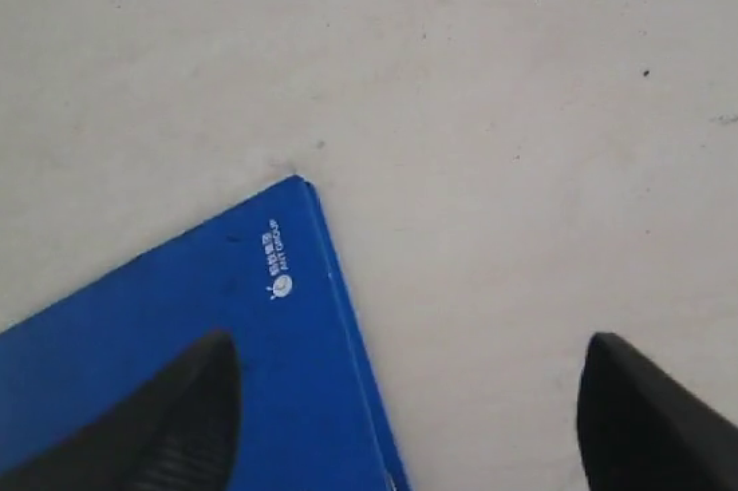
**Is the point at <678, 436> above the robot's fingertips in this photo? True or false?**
False.

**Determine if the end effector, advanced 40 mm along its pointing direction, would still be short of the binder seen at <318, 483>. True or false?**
True.

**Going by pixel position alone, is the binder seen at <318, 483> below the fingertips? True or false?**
True.

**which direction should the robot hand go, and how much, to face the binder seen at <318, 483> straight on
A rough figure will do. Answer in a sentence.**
The offset is 33 mm left and 107 mm down.

